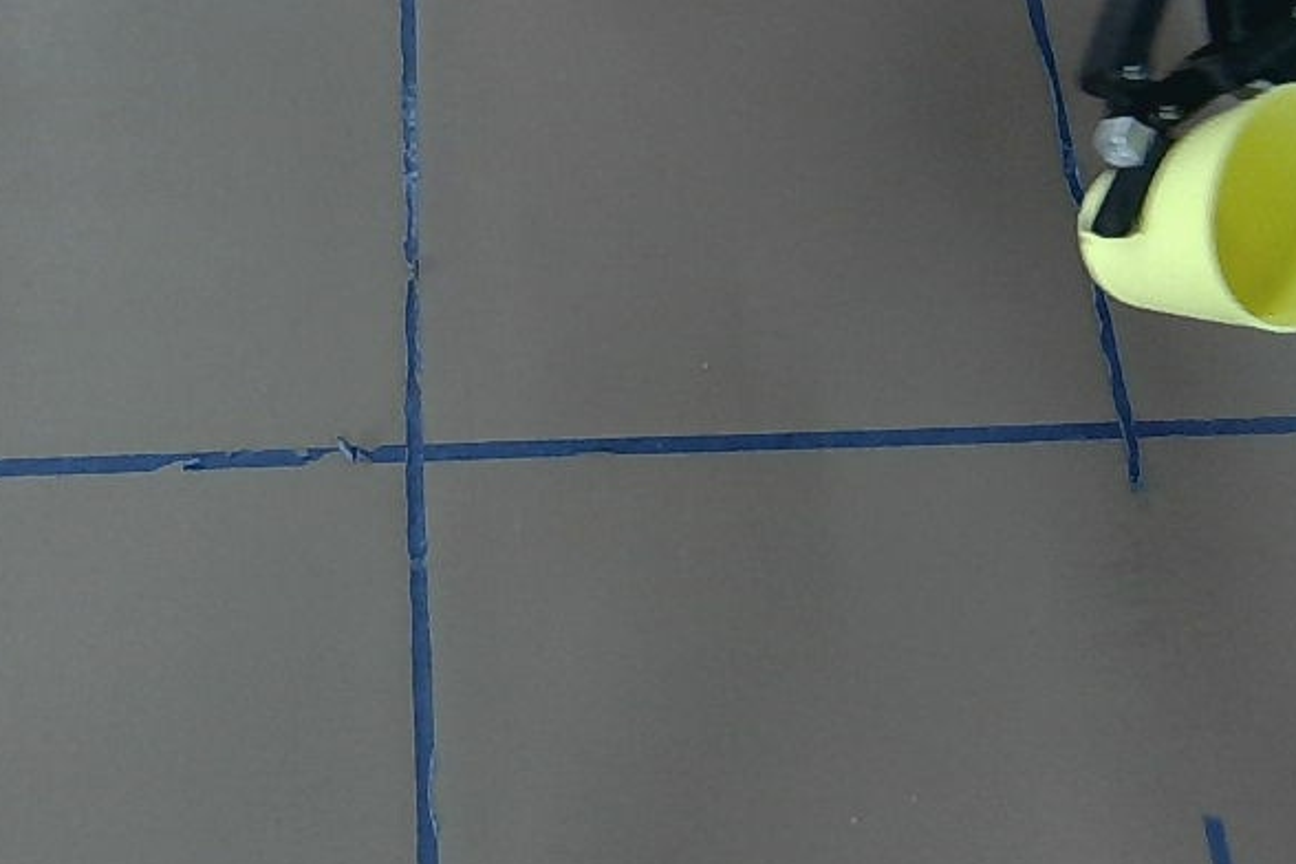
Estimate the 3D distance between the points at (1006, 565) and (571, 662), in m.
0.241
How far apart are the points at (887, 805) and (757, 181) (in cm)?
35.7
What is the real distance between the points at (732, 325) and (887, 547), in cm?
15.1
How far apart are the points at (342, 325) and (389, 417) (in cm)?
6.2
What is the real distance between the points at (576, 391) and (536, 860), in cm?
24.7
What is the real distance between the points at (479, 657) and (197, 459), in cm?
18.6
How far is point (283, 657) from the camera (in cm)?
78.5
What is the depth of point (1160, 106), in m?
0.525
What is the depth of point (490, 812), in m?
0.758
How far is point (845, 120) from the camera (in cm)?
93.2
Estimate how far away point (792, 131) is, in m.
0.931
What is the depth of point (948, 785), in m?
0.777
